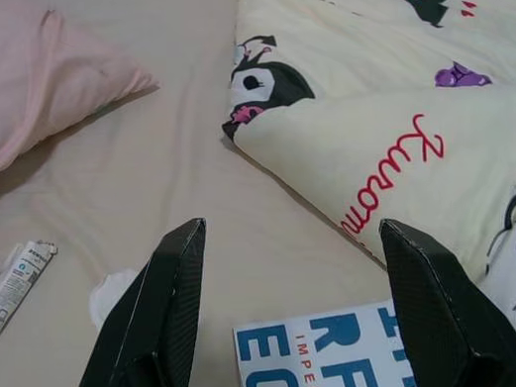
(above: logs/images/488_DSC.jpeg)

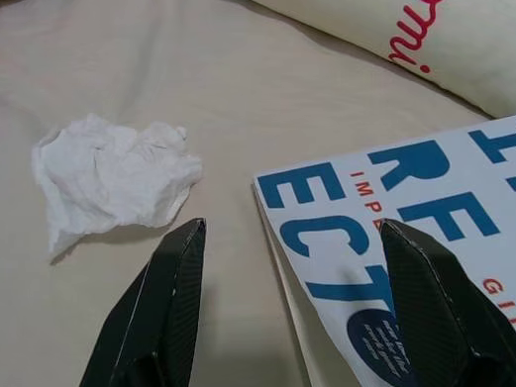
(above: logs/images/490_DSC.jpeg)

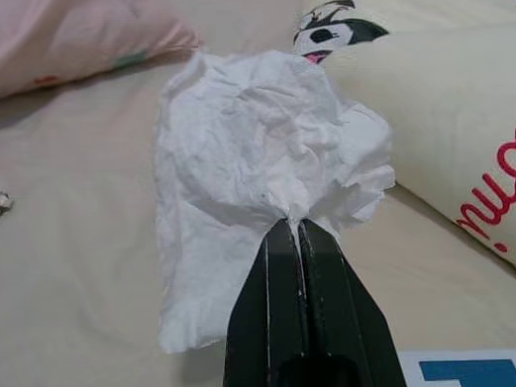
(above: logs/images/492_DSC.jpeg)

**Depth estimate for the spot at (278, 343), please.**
68 mm

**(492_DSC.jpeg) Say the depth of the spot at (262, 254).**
96 mm

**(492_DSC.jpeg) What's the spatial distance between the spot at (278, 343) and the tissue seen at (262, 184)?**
59 mm

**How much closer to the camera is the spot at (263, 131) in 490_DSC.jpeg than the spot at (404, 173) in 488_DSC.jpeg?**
118 mm

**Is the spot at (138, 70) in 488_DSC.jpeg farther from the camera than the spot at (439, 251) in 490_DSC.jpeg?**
Yes

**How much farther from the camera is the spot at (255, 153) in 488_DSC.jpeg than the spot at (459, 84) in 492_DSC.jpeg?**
204 mm

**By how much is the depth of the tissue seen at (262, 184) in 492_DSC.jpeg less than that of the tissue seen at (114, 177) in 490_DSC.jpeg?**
105 mm

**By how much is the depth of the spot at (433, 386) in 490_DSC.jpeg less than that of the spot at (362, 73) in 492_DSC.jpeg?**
193 mm

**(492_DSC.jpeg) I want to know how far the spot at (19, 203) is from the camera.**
252 mm

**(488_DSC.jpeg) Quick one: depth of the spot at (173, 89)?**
527 mm

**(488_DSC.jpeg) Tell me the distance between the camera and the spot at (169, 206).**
424 mm

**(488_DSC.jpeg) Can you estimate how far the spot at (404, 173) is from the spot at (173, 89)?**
315 mm

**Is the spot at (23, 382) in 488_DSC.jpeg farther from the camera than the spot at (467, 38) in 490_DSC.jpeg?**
Yes

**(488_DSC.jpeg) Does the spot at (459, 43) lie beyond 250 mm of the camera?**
Yes

